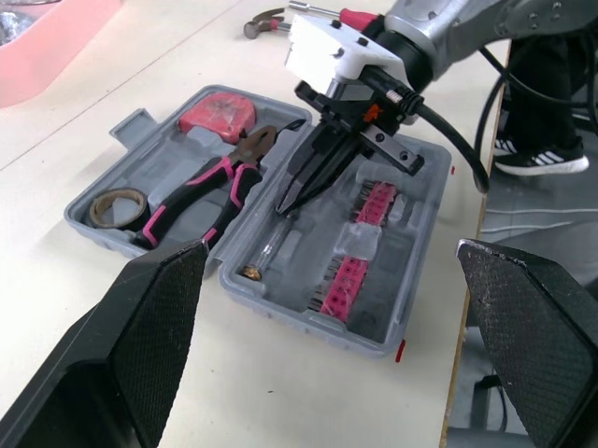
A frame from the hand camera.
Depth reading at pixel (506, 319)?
around 0.079 m
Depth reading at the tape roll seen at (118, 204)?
around 0.279 m
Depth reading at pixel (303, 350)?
around 0.218 m
